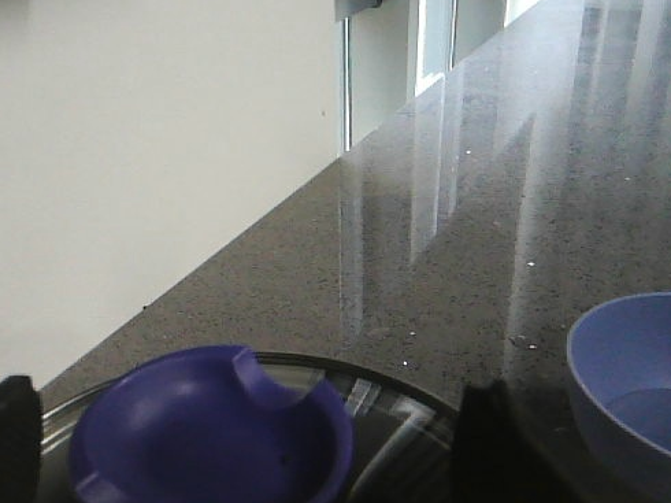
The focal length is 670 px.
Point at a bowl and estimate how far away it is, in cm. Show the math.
Pixel: (201, 461)
Opposite edges: (70, 452), (351, 452)
Size in pixels = 351 - 70 = 281 px
Physical size ~ 6.0 cm
Depth = focal length * physical size / size in pixels = 670 * 6.0 / 281 = 14.3 cm
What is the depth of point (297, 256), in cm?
59.0
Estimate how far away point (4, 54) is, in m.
0.392
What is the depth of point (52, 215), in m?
0.440
